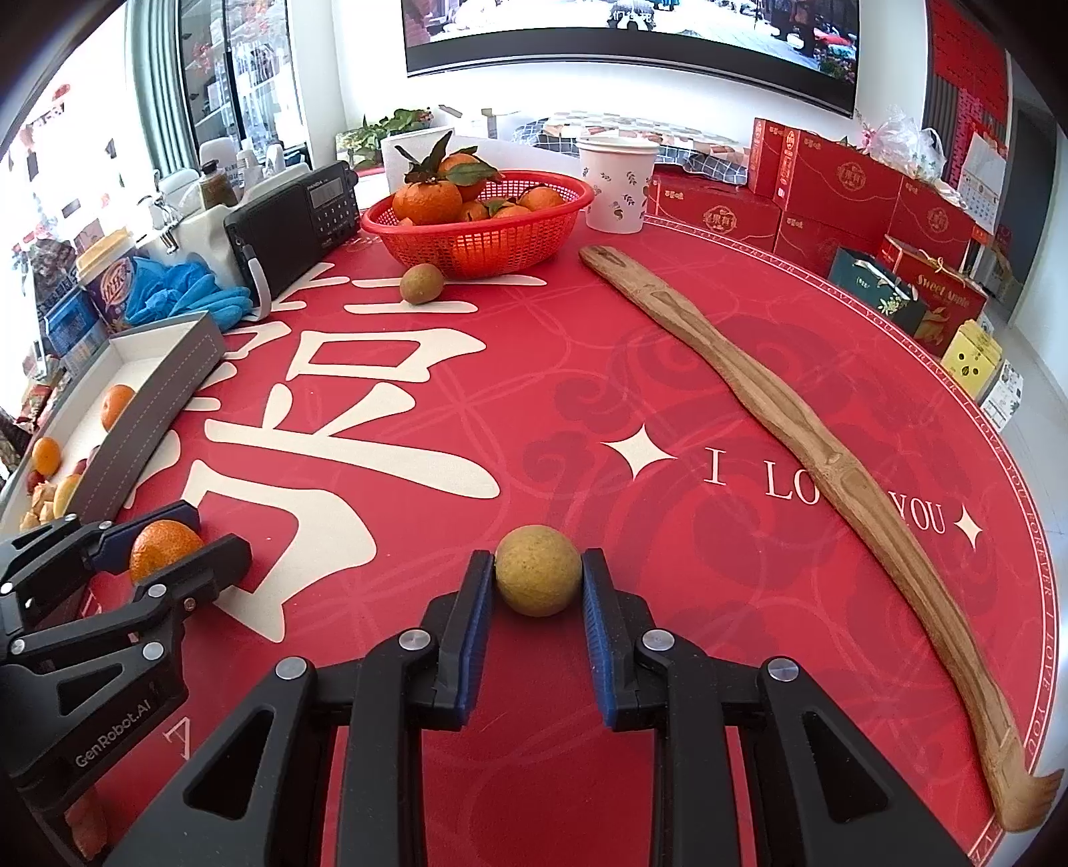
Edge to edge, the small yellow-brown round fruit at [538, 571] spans 2.4 cm.
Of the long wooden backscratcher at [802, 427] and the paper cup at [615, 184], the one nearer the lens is the long wooden backscratcher.
